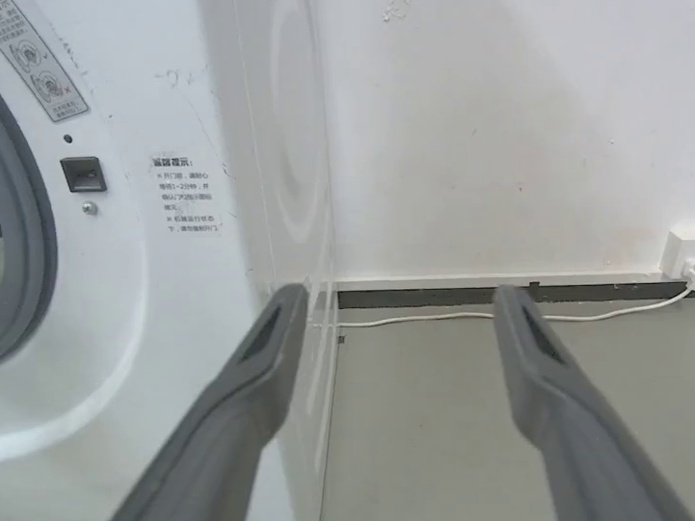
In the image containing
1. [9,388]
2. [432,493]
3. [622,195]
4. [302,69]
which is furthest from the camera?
[622,195]

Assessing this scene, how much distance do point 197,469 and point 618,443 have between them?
0.061 metres

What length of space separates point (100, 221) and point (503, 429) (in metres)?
0.609

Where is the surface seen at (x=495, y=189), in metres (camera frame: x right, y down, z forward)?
(0.269, -0.130, 0.839)

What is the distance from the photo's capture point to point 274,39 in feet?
1.309

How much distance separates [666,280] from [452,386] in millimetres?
507

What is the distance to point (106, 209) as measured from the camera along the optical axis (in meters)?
0.315

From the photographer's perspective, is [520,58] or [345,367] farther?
[345,367]

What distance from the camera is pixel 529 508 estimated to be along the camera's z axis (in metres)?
0.578

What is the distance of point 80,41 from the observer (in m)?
0.248

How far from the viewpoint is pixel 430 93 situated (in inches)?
30.58

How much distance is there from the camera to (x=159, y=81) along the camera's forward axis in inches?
10.05

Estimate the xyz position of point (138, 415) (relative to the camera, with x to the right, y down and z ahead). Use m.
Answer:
(-0.163, 0.122, 0.379)

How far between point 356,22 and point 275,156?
46.1 cm

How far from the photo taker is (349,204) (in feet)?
2.903

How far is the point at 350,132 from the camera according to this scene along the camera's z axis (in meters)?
0.821

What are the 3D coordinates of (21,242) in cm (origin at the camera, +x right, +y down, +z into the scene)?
(-21.6, -1.2, 32.8)

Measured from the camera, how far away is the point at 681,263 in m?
0.857

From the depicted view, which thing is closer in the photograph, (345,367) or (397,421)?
(397,421)

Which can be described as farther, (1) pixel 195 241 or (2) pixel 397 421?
(2) pixel 397 421

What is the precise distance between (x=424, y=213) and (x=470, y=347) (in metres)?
0.263

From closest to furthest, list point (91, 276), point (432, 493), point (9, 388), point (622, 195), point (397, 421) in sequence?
point (91, 276), point (9, 388), point (432, 493), point (397, 421), point (622, 195)

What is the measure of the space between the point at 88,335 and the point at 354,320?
62.3 centimetres
